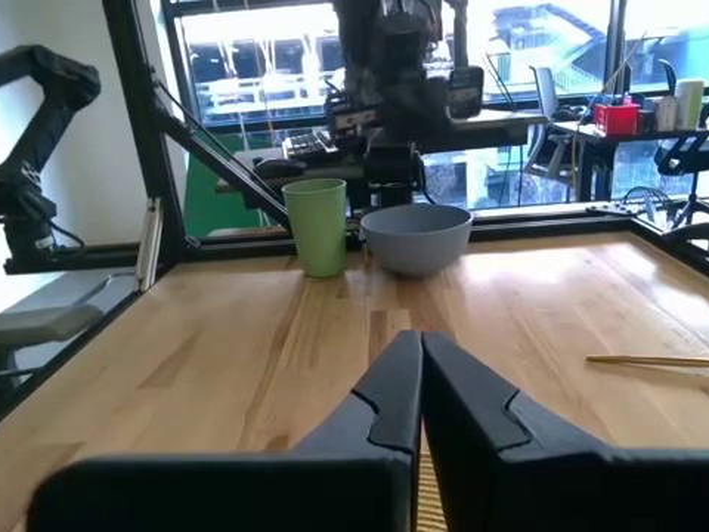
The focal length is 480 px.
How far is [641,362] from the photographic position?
1.329 ft

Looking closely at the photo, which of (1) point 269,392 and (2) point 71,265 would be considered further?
(2) point 71,265

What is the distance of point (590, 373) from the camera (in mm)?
401

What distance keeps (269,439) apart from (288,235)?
19.33 inches

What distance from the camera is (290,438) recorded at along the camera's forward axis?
0.366m

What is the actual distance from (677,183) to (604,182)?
688 millimetres

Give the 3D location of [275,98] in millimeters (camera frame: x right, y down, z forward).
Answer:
(-556, -1190, 3432)

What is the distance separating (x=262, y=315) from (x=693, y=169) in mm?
3278

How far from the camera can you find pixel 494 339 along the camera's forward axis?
0.470m

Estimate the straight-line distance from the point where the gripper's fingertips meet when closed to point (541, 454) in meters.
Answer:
0.053

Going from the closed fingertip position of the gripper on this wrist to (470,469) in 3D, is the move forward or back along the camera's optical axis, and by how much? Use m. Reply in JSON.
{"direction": "back", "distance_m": 0.041}

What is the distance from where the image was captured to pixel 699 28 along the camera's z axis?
10.284 ft

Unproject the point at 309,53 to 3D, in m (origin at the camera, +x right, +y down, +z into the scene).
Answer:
(-0.307, -1.466, 3.329)

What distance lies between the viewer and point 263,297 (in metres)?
0.622

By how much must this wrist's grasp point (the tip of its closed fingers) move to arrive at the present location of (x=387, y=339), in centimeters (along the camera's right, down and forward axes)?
(1.8, 5.6, 38.3)

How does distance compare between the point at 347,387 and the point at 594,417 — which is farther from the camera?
the point at 347,387

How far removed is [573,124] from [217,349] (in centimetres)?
268.8

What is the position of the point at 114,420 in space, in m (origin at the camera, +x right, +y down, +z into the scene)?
(-0.200, 0.129, 0.408)

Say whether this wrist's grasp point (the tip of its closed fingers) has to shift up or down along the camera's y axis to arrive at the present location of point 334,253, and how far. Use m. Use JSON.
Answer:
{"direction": "up", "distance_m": 0.036}

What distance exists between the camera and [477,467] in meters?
0.065

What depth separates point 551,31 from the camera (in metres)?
3.239

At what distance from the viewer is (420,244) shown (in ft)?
1.944

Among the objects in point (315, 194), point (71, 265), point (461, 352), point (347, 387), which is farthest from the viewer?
point (71, 265)

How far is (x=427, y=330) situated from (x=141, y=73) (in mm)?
554

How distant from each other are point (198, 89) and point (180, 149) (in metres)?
2.983

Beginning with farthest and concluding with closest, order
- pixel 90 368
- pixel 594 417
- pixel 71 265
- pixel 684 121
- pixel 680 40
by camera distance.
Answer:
1. pixel 680 40
2. pixel 684 121
3. pixel 71 265
4. pixel 90 368
5. pixel 594 417

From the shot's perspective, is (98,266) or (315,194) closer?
(315,194)
